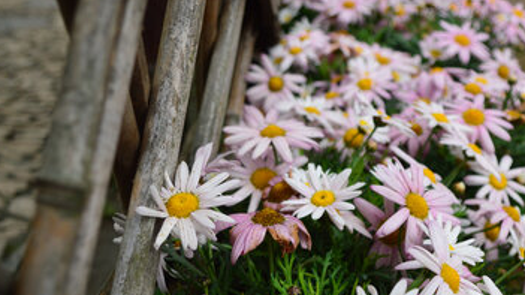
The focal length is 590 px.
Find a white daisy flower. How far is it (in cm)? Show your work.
Pixel: (190, 204)
Edges: (157, 247), (211, 144)
Size in pixels = √((211 − 157)² + (247 − 144)²) = 116 px
Real size ≈ 6.3 cm
Depth = focal length × real size ÷ size in pixels = 590 × 6.3 ÷ 116 = 32.0 cm
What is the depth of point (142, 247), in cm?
32.2
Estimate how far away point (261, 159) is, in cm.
39.5
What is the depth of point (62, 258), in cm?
21.9
